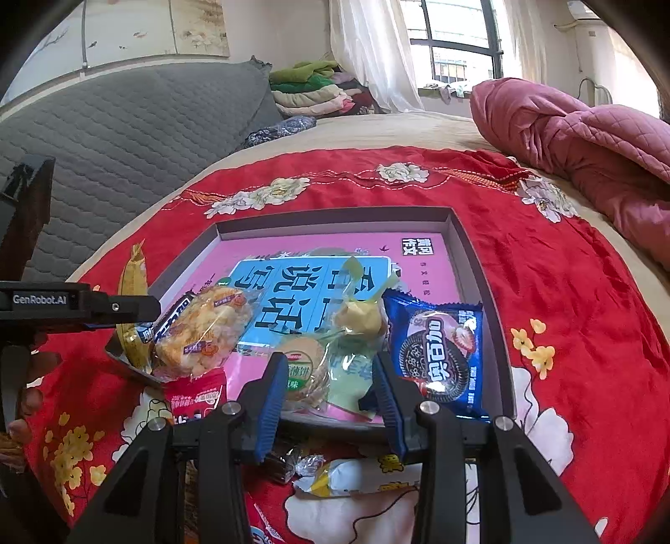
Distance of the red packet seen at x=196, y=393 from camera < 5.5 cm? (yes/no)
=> no
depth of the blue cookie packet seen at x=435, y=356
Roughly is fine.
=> 12 cm from the camera.
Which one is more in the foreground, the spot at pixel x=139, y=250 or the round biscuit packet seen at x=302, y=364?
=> I'd say the round biscuit packet seen at x=302, y=364.
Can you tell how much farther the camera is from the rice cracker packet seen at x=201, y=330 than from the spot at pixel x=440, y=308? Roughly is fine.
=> The rice cracker packet seen at x=201, y=330 sits 2 cm further back.
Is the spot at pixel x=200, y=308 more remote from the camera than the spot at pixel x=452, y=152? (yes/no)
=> no
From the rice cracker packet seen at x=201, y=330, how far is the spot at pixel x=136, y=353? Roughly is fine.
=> Around 7 cm, point to point.
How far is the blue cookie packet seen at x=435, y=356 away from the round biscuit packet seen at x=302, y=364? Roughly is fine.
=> Roughly 7 cm.
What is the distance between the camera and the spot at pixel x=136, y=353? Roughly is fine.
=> Estimated at 15 cm.
